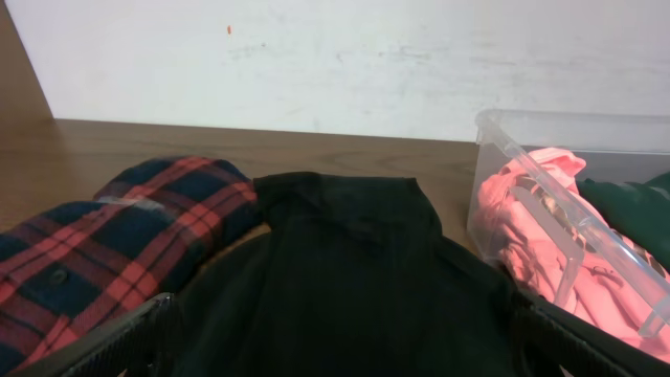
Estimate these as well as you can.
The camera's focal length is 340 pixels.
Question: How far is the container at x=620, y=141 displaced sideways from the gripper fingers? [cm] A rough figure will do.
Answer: Right 29 cm

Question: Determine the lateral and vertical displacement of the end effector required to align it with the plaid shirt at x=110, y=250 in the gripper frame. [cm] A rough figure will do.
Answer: Left 17 cm and down 8 cm

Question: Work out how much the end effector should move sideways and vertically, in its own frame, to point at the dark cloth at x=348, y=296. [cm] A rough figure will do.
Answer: Right 1 cm and down 11 cm

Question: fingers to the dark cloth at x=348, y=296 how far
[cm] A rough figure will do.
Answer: About 17 cm

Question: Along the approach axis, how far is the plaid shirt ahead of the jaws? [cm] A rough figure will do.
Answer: About 13 cm

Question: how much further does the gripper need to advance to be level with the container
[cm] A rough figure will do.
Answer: About 26 cm

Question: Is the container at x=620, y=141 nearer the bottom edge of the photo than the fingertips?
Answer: No

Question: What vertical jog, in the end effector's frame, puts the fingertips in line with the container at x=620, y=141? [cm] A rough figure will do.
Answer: Down 4 cm

